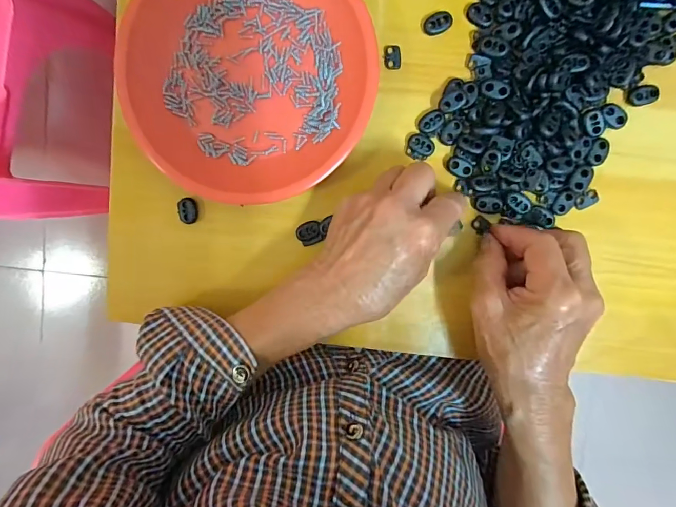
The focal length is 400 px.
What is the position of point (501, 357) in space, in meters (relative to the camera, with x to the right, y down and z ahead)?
(0.109, 0.069, 0.277)

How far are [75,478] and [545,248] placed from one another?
32.9 cm

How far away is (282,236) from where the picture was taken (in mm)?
345

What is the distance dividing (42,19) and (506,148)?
0.694 metres

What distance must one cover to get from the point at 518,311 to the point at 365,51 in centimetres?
21.2

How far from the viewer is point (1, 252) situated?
101.3 cm

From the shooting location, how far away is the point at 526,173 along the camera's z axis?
0.314 meters

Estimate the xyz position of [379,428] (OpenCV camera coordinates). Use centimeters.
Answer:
(2.9, 12.4, 29.3)

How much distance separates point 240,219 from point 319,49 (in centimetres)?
15.2

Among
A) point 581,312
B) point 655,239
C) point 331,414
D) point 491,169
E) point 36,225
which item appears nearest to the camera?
point 581,312

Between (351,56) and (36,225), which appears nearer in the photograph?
(351,56)

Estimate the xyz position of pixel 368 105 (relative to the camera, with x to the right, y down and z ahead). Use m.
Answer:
(0.022, -0.110, 0.295)

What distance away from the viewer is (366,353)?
13.95 inches

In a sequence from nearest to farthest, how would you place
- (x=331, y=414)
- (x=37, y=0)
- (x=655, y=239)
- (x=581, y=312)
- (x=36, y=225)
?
(x=581, y=312), (x=331, y=414), (x=655, y=239), (x=37, y=0), (x=36, y=225)

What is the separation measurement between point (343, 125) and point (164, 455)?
0.276 meters

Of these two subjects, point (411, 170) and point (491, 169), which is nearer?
point (411, 170)

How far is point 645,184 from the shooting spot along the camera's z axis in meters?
0.390

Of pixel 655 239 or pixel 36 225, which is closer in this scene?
pixel 655 239

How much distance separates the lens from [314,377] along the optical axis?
1.108ft

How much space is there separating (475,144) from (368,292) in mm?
147

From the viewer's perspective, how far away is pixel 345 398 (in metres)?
0.295

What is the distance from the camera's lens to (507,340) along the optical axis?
0.905 feet

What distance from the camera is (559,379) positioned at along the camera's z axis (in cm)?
27.7
